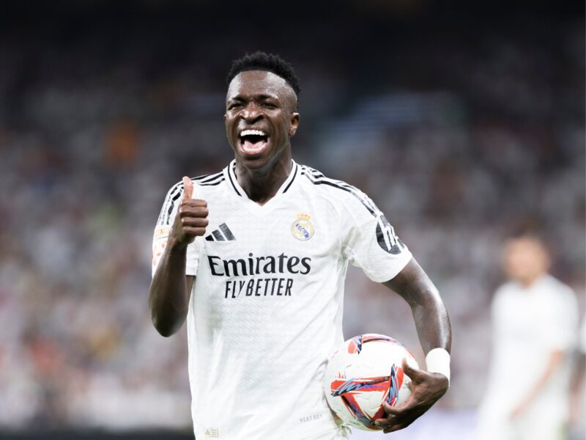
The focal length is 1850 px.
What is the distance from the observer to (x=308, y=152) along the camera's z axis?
1179 inches

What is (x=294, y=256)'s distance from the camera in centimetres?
738

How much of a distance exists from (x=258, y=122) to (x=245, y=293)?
26.7 inches

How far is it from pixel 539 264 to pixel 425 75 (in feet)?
56.3

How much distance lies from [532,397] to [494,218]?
39.3ft

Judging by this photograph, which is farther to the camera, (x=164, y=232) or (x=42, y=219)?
(x=42, y=219)

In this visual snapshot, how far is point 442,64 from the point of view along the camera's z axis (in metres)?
32.4

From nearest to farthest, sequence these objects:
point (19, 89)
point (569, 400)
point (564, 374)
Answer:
point (564, 374) < point (569, 400) < point (19, 89)

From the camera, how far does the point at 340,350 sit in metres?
7.25

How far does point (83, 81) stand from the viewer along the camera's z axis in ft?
109

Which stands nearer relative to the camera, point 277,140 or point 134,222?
point 277,140

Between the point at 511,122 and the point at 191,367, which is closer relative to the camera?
the point at 191,367

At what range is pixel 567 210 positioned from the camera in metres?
26.7

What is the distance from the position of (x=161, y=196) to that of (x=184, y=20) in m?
7.23

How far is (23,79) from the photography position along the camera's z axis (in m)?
33.7

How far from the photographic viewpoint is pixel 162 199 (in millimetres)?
28797

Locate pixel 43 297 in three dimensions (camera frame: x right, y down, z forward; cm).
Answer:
(-345, 107, 2556)

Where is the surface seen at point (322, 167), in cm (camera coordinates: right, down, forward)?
(48, -84, 2964)

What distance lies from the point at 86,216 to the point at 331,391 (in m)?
21.1

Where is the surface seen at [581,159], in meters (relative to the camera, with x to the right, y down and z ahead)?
(4.43, -0.93, 28.33)

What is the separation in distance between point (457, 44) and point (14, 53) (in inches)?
330

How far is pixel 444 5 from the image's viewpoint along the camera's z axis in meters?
34.2

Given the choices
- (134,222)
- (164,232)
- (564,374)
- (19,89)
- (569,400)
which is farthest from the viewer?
(19,89)
